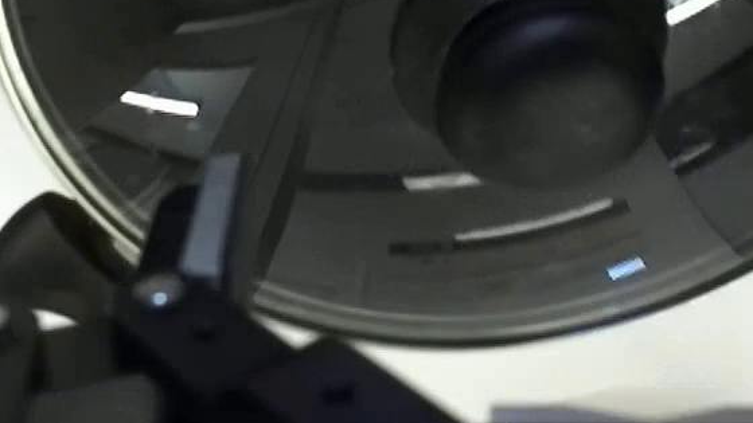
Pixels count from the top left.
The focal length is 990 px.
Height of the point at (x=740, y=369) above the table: 0 mm
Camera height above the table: 317 mm
